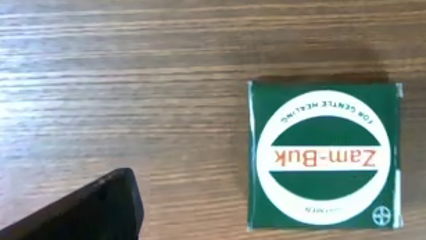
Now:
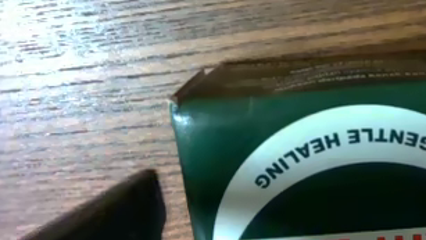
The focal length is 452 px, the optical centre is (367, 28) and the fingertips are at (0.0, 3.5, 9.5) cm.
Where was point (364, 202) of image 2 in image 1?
[325, 133]
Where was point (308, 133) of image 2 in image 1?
[305, 101]
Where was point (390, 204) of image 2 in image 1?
[335, 135]
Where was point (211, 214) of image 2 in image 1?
[259, 133]
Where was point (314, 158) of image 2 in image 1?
[306, 112]
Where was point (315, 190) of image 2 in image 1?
[304, 126]
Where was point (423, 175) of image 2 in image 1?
[350, 123]
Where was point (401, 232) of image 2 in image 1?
[339, 148]
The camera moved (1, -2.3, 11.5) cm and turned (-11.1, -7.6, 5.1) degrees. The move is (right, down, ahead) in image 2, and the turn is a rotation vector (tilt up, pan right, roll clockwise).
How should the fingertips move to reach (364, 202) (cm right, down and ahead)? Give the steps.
Same point in image 1: (325, 133)
Lens distortion: small
Without the rotation = (325, 133) rotated by (11.1, 7.6, -5.1) degrees = (391, 44)
Shift in y = 44 − 202 = -158 px
Pixels from centre = 44 − 28 = 16 px
Depth = (focal length × move down − pixels from centre × move ahead) ÷ shift = (452 × (-2.3) − 16 × 11.5) ÷ (-158) = (-1039.6 − 184) ÷ (-158) = -1223.6 ÷ (-158) = 7.7 cm
Right of the camera = (x − centre x) × depth ÷ focal length = (364 − 367) × 7.7 ÷ 452 = -0.1 cm
Down from the camera = (y − centre y) × depth ÷ focal length = (202 − 28) × 7.7 ÷ 452 = 3.0 cm
Offset = (right, down, depth) − fingertips = (-0.1, 3.0, 7.7) − (0.0, 3.5, 9.5) = (-0.1, -0.5, -1.8) cm
Would closing now pinch that exact spot? maybe
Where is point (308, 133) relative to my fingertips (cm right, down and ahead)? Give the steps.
Same point in image 1: (305, 101)
Lens distortion: small
Without the rotation = (305, 101) rotated by (11.1, 7.6, -5.1) degrees = (369, 15)
Shift in y = 15 − 133 = -118 px
Pixels from centre = 15 − 28 = -13 px
Depth = (focal length × move down − pixels from centre × move ahead) ÷ shift = (452 × (-2.3) − (-13) × 11.5) ÷ (-118) = (-1039.6 − (-149.5)) ÷ (-118) = -890.1 ÷ (-118) = 7.5 cm
Right of the camera = (x − centre x) × depth ÷ focal length = (308 − 367) × 7.5 ÷ 452 = -1.0 cm
Down from the camera = (y − centre y) × depth ÷ focal length = (133 − 28) × 7.5 ÷ 452 = 1.7 cm
Offset = (right, down, depth) − fingertips = (-1.0, 1.7, 7.5) − (0.0, 3.5, 9.5) = (-1.0, -1.8, -2.0) cm
Would closing now pinch that exact spot? no
